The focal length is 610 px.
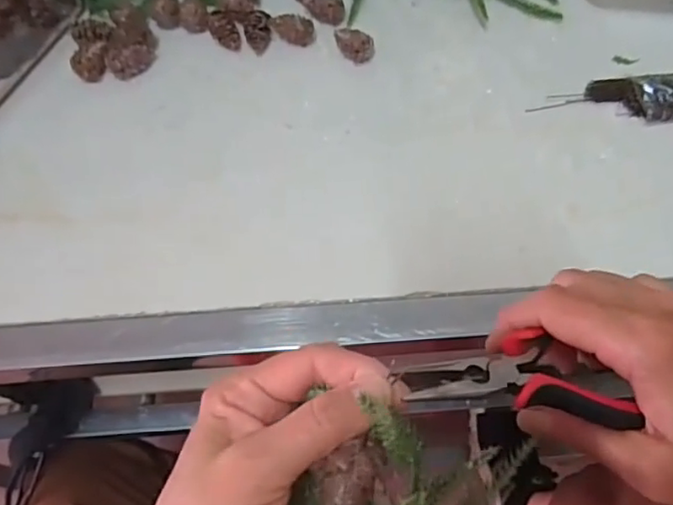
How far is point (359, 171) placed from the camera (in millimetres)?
449

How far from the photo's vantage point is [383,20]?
0.505m

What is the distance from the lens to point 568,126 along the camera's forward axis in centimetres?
44.8

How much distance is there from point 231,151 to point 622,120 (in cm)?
29.6

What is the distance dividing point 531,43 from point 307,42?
0.185 metres

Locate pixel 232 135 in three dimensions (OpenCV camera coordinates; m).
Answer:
(-0.079, -0.089, 0.463)

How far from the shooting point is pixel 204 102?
47.8 cm

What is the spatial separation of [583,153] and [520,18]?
0.464 feet

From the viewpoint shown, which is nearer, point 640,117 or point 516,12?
point 640,117

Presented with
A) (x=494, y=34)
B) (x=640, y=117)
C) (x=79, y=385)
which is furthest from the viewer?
(x=79, y=385)

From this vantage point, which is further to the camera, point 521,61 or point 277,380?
point 521,61

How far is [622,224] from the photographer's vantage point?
41.5cm

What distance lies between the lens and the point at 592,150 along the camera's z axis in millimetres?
439

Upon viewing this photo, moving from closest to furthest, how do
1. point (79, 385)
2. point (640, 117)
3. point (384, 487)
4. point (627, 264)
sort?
point (384, 487)
point (627, 264)
point (640, 117)
point (79, 385)

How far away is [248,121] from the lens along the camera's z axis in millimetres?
470

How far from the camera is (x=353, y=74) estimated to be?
19.04 inches

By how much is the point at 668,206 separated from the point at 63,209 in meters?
0.429

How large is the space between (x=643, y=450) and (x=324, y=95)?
13.50 inches

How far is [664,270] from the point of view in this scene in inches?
15.90

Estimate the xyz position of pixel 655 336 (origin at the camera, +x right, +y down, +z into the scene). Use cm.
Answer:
(12.2, 3.2, 22.8)

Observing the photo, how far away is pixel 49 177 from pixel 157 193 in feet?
0.256

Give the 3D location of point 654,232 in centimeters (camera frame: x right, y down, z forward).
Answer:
(22.3, -1.4, 41.5)

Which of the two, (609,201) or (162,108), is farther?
(162,108)
